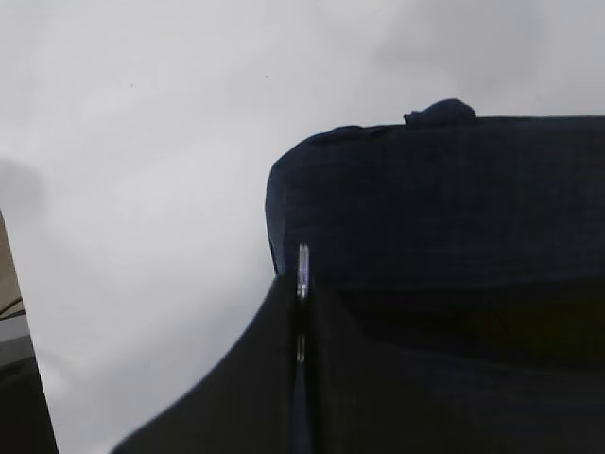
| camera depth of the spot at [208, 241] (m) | 0.350 |
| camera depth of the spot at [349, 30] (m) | 0.382 |
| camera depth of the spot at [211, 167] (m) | 0.364 |
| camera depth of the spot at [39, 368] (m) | 0.340 |
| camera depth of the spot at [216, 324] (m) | 0.333 |
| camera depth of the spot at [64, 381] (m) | 0.336 |
